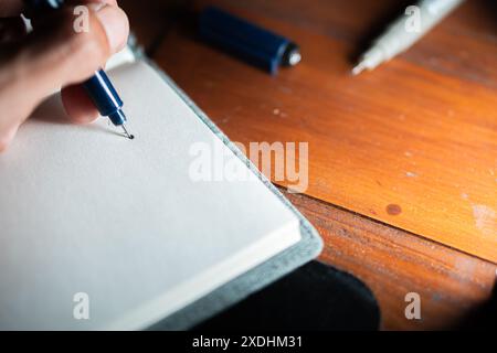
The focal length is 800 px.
Edge to edge, how wide is the notebook cover at [254, 274]? Reply in plain English.
Looks like 4.6 inches.
From the image, estimate how long the blue pen cap at [247, 40] really is. Reply in plain English.
around 2.3 inches
Tell me: the blue pen cap at [247, 40] or the pen grip at [103, 94], which is nearer the camera? Reply in plain English.
The pen grip is nearer.
